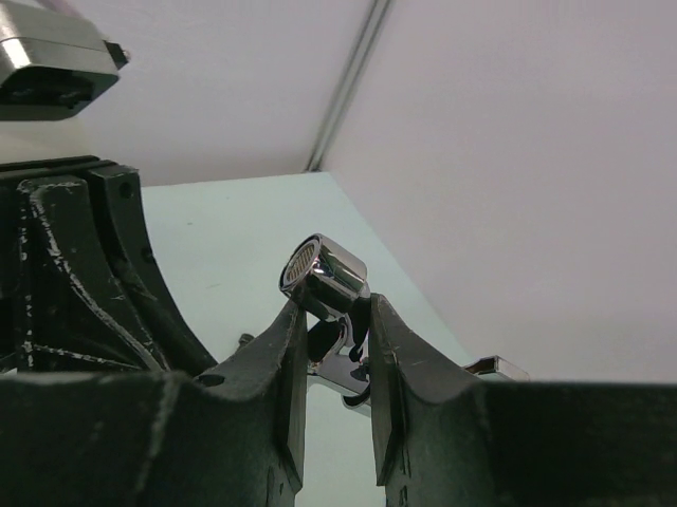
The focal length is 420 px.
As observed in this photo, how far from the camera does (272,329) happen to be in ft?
0.36

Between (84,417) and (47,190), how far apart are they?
6.40 inches

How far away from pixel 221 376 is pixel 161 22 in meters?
0.70

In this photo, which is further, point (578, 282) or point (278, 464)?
point (578, 282)

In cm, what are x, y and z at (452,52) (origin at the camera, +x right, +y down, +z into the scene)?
(18.1, -33.8, 68.0)

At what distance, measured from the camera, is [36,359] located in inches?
7.33

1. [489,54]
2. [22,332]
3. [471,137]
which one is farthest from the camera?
[471,137]

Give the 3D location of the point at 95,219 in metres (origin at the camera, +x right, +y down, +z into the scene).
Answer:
(-0.111, -0.017, 0.185)

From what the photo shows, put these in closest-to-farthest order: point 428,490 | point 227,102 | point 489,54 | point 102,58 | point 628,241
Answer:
point 428,490 → point 102,58 → point 628,241 → point 489,54 → point 227,102

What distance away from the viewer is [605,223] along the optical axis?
0.55 m

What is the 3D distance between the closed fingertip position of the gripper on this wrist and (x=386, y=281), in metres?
0.68

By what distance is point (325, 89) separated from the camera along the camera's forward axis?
0.87 metres

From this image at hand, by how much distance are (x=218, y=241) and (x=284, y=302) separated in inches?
6.44

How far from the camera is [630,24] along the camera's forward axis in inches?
19.32

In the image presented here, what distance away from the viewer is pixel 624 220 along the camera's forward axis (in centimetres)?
53.3

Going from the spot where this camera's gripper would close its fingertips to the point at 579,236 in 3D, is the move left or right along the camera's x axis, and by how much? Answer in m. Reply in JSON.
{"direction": "right", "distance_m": 0.335}

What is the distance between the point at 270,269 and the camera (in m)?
0.73

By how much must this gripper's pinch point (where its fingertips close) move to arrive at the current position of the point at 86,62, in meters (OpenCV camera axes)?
(-0.094, -0.088, 0.001)

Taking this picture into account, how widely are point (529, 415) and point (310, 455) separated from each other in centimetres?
57.2

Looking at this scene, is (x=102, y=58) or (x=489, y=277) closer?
(x=102, y=58)

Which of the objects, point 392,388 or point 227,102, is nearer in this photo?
point 392,388

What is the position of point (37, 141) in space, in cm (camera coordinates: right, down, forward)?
(-12.8, -4.8, 17.1)

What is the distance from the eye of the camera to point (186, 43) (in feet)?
2.14

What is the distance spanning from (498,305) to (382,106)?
17.45 inches

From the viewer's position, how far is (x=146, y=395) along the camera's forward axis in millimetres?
34

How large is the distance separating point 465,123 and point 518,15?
0.544 ft

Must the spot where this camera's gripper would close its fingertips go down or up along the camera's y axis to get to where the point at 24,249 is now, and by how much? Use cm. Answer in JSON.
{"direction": "up", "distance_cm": 1.9}
